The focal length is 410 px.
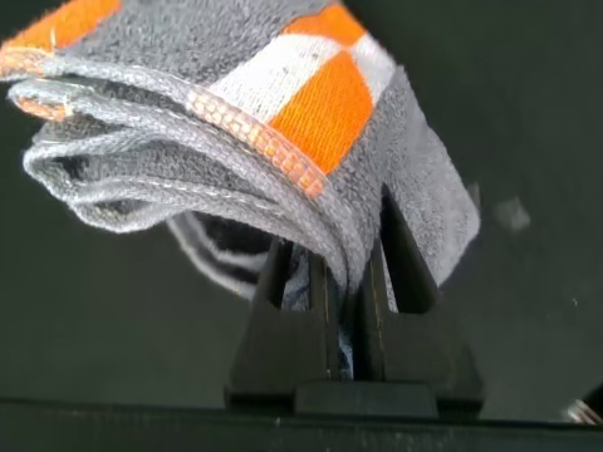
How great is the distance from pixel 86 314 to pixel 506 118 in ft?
1.171

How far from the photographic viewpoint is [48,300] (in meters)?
0.318

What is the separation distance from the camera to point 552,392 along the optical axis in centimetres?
35.2

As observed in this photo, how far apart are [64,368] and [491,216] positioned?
365 mm

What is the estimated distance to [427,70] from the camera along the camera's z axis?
290 mm

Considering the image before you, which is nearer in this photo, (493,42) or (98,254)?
(493,42)

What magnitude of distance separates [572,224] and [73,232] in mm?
387

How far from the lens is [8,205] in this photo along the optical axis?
301 millimetres

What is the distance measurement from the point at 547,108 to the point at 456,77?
0.072 metres

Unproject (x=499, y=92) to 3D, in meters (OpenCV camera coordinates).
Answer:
(0.144, -0.097, 0.294)

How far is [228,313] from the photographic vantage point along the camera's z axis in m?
0.325

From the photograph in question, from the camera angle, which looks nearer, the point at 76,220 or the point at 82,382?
the point at 76,220

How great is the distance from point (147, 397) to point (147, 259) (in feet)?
0.398

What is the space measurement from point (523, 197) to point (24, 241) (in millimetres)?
385

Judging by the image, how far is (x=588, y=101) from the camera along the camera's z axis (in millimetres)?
297

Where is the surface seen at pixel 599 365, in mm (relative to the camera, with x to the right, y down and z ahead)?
(257, 121, 348)

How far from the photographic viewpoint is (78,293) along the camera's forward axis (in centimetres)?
31.7

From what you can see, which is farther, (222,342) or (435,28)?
(222,342)

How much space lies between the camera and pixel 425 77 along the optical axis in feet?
0.953

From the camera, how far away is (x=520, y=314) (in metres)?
0.334

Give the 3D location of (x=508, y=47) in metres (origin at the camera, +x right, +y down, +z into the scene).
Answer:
(0.147, -0.128, 0.287)
